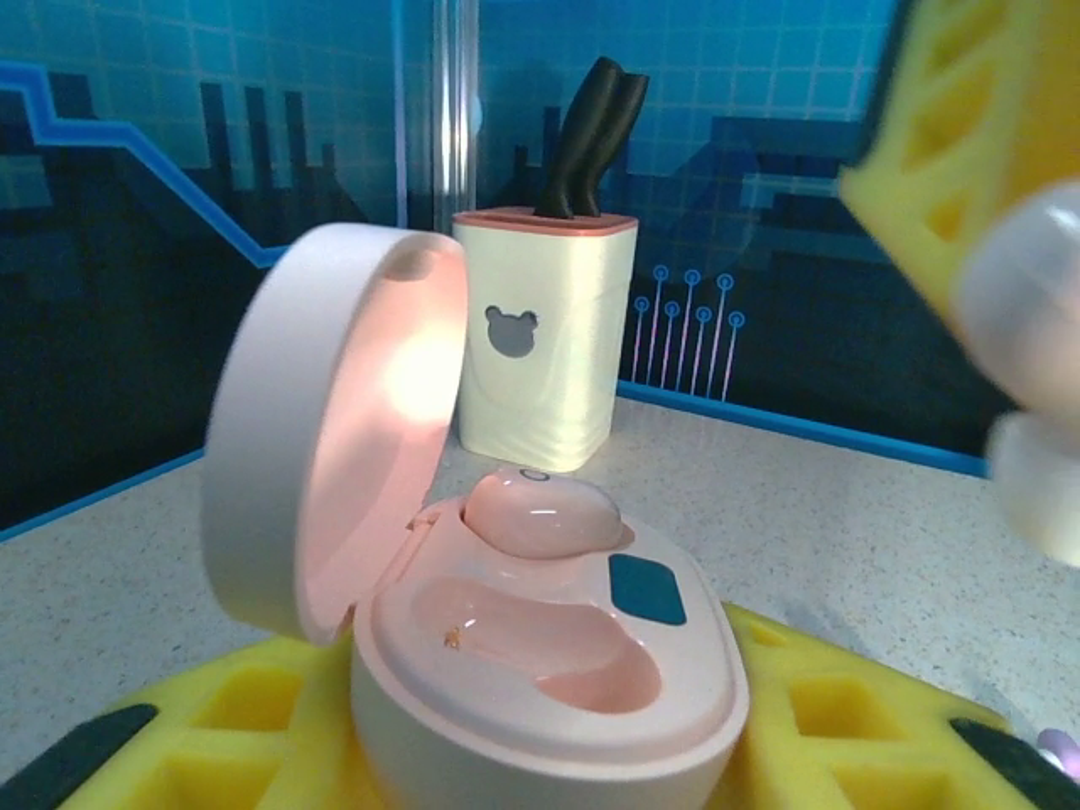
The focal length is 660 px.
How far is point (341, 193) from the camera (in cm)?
68.4
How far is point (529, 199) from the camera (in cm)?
79.5
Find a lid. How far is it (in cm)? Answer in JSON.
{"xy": [316, 370], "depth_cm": 4.6}
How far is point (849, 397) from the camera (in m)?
0.691
